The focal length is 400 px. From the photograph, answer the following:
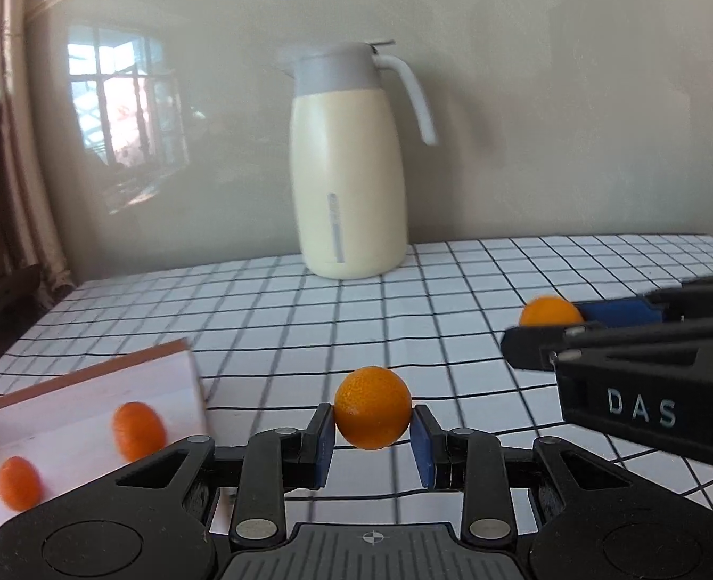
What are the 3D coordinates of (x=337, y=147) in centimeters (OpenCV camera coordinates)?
(-2.1, -15.2, 40.8)

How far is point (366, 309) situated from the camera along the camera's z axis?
0.403m

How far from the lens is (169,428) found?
0.258 meters

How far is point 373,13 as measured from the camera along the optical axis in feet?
1.499

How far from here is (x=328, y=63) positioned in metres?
0.376

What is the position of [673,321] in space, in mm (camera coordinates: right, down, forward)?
(127, 10, 122)

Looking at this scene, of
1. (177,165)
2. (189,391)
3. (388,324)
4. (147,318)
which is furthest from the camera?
(177,165)

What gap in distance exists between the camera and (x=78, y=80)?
0.488 meters

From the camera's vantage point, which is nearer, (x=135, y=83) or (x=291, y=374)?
(x=291, y=374)

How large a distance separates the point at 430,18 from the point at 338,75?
0.207m

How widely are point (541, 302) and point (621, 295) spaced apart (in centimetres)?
29.7

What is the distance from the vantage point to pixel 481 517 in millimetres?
61

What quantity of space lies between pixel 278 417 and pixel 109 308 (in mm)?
359

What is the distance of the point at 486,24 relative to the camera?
453mm

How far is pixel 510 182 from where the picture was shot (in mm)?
546

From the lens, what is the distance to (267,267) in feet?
1.747

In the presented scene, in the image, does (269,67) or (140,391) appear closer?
(140,391)

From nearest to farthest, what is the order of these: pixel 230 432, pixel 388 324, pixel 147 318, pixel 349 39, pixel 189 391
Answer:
pixel 230 432
pixel 189 391
pixel 388 324
pixel 147 318
pixel 349 39

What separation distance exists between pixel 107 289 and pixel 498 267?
0.574 meters

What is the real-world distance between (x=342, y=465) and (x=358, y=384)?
108 millimetres

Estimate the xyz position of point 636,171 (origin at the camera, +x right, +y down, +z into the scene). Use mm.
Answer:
(456, -206, 519)

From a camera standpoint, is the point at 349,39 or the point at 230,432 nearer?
the point at 230,432

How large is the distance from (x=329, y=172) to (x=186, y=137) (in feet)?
0.927
